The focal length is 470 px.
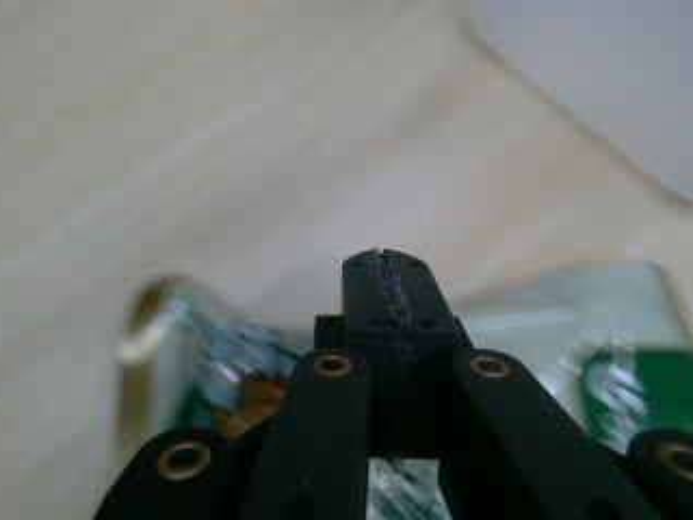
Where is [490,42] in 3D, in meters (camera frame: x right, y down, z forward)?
(0.061, -0.093, 0.201)

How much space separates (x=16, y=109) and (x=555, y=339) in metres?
0.218

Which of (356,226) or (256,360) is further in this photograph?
(356,226)

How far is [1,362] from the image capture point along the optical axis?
0.487 feet

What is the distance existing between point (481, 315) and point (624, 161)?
8.8 cm

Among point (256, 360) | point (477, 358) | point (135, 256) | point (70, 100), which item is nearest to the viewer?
point (477, 358)

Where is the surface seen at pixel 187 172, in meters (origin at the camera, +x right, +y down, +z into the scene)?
(-0.060, -0.033, 0.176)

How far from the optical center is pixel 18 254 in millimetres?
163

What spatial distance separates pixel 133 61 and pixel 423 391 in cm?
18.8

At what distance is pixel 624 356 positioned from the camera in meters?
0.142

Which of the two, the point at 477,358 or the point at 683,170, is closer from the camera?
the point at 477,358

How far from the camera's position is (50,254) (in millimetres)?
163

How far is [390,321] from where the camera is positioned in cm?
8.1

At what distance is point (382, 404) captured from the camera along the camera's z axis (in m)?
0.079

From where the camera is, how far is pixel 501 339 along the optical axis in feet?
0.483

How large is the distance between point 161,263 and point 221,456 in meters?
0.120

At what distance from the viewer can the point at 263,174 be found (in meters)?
0.176

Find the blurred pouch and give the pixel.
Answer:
[639, 380]
